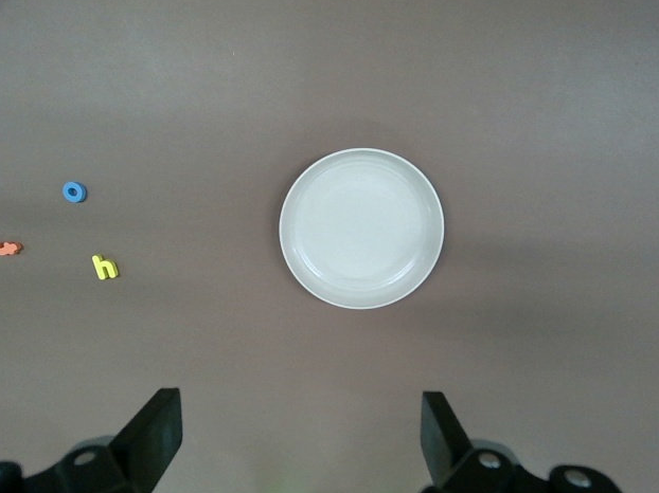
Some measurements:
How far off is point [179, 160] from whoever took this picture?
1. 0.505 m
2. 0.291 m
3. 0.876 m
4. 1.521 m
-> 1. 0.505 m
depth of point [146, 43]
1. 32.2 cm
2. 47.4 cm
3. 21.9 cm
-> 2. 47.4 cm
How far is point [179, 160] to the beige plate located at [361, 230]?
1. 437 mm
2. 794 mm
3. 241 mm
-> 3. 241 mm
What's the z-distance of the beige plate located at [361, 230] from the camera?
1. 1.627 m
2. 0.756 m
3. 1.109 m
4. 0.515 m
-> 4. 0.515 m
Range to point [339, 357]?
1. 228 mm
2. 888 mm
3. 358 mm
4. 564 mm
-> 4. 564 mm
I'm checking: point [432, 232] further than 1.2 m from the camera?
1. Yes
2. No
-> 2. No
